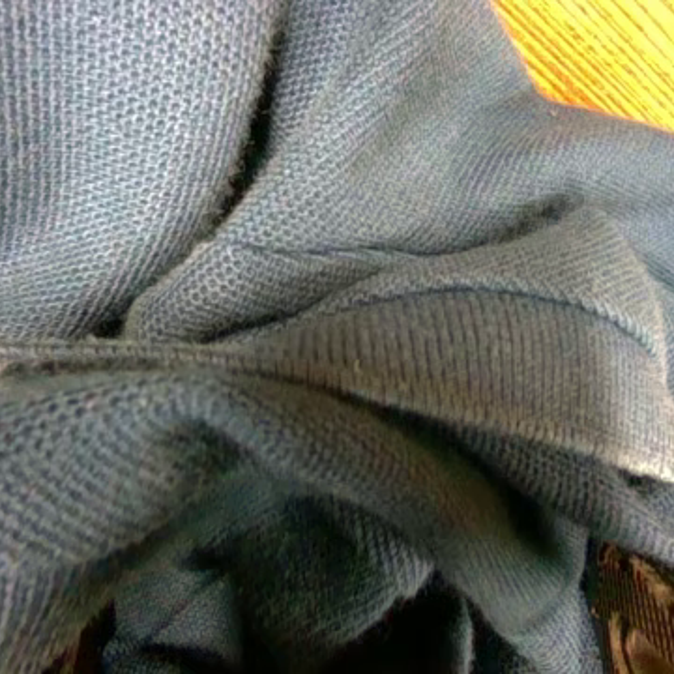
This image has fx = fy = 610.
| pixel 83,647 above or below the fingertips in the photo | below |
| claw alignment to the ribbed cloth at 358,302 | 0.1 inches right, 1.6 inches up |
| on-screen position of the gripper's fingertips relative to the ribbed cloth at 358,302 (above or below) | below |
